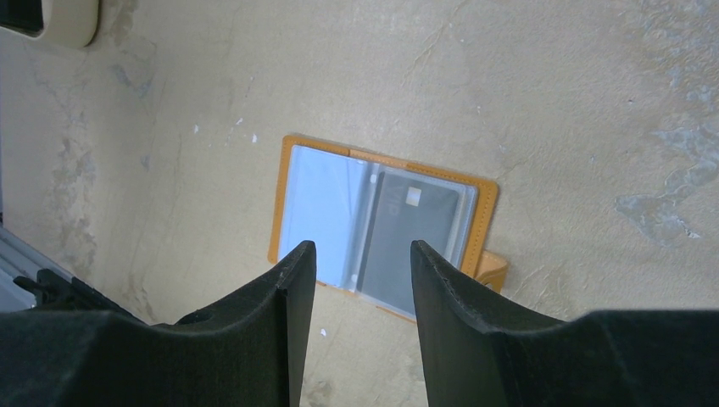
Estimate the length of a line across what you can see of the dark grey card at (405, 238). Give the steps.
Real span ≈ 8.9 cm
Edges: (389, 304), (420, 181)
Apparent span = sqrt((420 - 389)^2 + (304 - 181)^2) = 127 px
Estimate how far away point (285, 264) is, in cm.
11.4
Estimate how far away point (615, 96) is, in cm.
18.5
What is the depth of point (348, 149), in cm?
25.7
